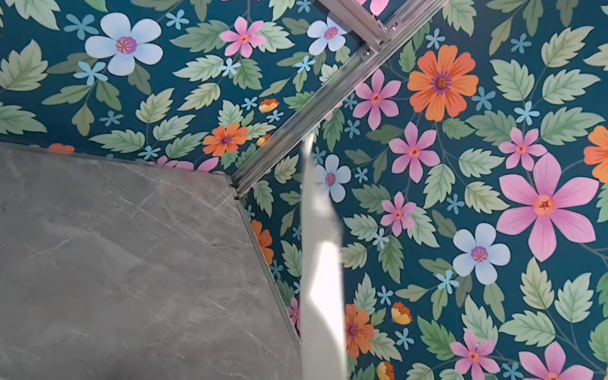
Camera distance of point (548, 184) in centimeters?
~56.0 centimetres
Checking: how far is point (5, 335) from my camera right now in centimeters?
~43.5 centimetres
Report the depth value at point (318, 47). In centimeters, please.
~68.5 centimetres
